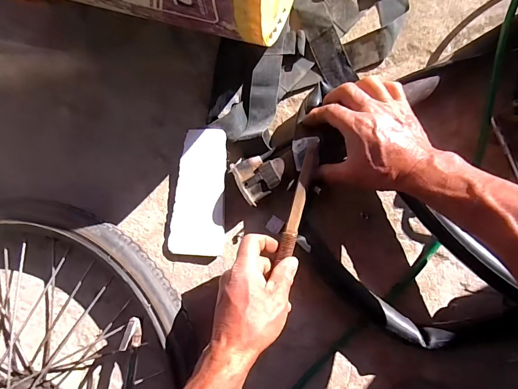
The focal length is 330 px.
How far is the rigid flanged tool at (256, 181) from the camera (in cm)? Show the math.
Opposite edges: (229, 170), (284, 170)
Physical size across the line of sight ≈ 7.1 cm
Size in pixels = 284 - 229 = 55 px
Distance from the camera = focal length × physical size / size in pixels = 330 × 7.1 / 55 = 42.6 cm
